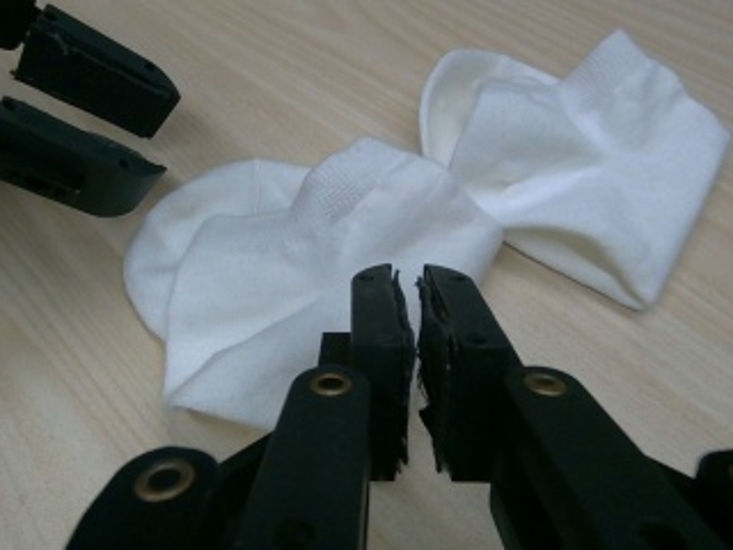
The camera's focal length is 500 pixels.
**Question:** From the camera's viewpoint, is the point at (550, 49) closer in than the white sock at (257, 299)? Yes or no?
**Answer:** No.

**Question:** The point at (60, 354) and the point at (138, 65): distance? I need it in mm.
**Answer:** 87

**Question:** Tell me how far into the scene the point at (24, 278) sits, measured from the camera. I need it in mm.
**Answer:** 150

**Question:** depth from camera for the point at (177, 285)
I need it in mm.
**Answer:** 134

